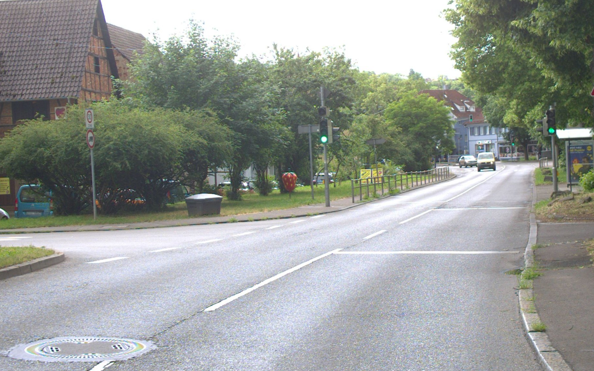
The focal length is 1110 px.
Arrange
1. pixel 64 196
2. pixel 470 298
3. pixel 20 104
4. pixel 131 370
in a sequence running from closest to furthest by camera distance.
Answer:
pixel 131 370 → pixel 470 298 → pixel 64 196 → pixel 20 104

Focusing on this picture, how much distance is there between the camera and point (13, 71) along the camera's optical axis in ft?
190

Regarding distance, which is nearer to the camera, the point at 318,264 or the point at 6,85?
the point at 318,264

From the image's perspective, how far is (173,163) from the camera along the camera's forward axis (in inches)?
1434

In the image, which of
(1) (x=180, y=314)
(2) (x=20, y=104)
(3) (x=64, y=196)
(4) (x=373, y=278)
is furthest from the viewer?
(2) (x=20, y=104)

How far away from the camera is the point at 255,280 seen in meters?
15.5

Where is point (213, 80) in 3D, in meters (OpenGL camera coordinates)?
(-3.38, 4.19, -44.67)

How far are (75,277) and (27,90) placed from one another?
42658 millimetres

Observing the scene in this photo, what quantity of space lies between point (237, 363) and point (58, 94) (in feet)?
162

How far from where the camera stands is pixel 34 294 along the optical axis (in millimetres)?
13475

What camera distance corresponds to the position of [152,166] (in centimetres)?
3497

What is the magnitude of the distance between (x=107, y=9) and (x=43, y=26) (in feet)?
11.6

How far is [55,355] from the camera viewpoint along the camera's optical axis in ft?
29.2

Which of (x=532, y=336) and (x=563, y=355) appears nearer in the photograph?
(x=563, y=355)

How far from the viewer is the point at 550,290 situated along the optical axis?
12.7m

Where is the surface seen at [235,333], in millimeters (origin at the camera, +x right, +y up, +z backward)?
(-567, -1362, -10256)

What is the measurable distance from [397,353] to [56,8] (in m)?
54.0

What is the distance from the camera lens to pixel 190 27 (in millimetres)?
45928

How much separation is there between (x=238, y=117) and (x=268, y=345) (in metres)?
34.7

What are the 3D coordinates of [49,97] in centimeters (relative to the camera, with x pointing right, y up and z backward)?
(-1255, 446, -5633)

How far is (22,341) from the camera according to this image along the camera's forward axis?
31.5ft

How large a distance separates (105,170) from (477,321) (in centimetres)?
2447

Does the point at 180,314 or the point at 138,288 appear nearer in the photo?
the point at 180,314
